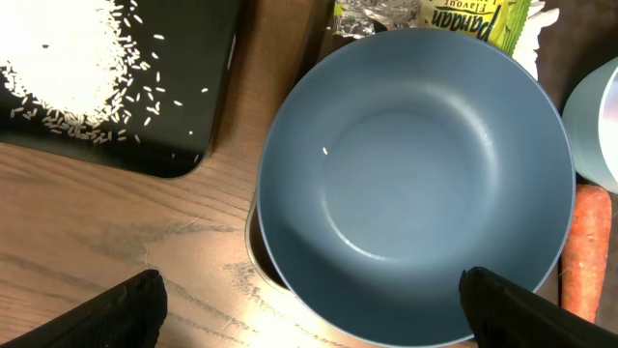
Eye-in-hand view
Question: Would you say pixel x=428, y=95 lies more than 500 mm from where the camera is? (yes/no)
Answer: no

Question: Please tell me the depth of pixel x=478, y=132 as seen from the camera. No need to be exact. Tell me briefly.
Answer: Approximately 234 mm.

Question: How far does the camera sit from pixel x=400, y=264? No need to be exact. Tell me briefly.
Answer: The camera is 244 mm from pixel x=400, y=264.

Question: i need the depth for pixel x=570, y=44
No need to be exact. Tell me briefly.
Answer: It's 242 mm away.

